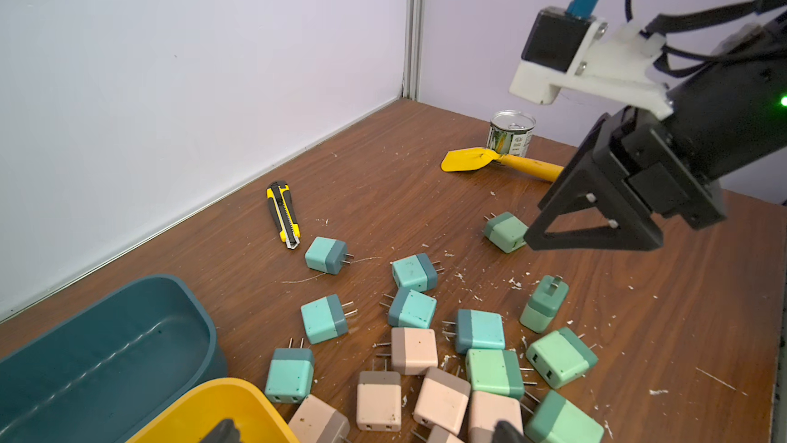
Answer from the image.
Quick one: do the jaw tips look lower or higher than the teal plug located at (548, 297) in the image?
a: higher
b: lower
b
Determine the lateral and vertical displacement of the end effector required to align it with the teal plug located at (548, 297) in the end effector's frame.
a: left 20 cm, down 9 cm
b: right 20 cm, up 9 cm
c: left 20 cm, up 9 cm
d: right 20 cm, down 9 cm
d
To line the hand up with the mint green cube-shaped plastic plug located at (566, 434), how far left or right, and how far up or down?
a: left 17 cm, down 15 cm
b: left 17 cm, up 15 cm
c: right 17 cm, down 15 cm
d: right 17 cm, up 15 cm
c
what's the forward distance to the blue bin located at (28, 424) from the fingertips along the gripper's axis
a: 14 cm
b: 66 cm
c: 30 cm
a
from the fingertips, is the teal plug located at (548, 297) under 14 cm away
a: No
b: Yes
a
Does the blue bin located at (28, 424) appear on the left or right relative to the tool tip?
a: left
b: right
a
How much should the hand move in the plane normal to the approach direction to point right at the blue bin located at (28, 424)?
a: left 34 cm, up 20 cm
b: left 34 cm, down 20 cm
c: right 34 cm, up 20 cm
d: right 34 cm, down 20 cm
b
